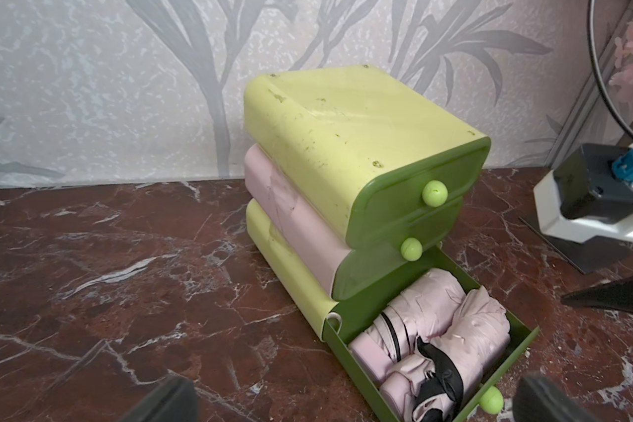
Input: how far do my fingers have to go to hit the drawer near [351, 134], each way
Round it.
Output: Should be 0 centimetres to the left, 1 centimetre up and 23 centimetres forward.
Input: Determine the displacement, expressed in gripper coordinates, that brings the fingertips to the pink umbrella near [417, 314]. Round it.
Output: The fingertips will meet the pink umbrella near [417, 314] after a gripper-frame move of 7 centimetres to the right, 19 centimetres down and 22 centimetres forward.
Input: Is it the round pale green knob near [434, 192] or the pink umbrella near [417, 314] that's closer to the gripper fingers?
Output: Closer one's the round pale green knob.
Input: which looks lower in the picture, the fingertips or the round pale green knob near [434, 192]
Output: The fingertips are lower in the picture.
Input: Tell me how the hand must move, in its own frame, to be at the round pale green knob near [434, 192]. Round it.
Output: The fingertips will meet the round pale green knob near [434, 192] after a gripper-frame move of 7 centimetres to the right, 4 centimetres down and 22 centimetres forward.
